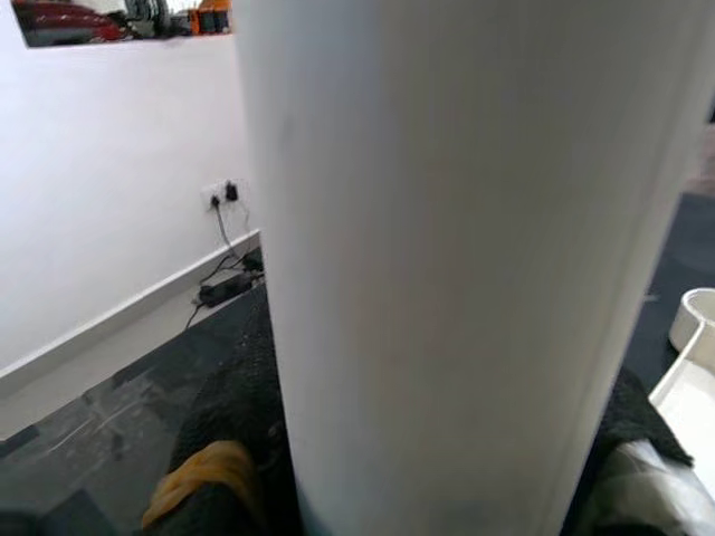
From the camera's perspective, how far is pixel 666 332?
315 millimetres

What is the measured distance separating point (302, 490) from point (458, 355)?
0.031 m

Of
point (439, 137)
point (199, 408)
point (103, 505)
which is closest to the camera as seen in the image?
point (439, 137)

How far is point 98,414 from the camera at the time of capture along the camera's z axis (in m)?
0.281

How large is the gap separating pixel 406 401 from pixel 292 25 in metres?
0.042

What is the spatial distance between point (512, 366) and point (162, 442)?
269 millimetres

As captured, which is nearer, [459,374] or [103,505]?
[459,374]

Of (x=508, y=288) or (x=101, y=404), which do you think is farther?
(x=101, y=404)

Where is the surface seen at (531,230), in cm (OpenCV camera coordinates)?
(1.6, -0.3, 4.3)

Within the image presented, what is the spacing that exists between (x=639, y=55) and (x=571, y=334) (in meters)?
0.028

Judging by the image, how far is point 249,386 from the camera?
6.3 centimetres

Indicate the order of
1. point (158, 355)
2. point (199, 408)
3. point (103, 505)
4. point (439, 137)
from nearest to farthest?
point (439, 137) → point (199, 408) → point (103, 505) → point (158, 355)

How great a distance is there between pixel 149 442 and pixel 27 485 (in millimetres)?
64

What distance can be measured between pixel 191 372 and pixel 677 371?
12.14 inches

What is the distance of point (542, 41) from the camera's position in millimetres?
36

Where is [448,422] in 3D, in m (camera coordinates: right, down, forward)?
(0.010, 0.019, 0.054)

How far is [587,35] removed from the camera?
0.036 m

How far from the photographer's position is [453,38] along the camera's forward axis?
0.037m

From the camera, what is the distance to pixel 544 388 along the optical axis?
52 millimetres

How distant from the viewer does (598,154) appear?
0.133ft

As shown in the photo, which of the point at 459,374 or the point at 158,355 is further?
the point at 158,355

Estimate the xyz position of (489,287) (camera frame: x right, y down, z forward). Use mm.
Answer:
(13, 2, 46)

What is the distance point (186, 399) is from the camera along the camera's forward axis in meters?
0.288
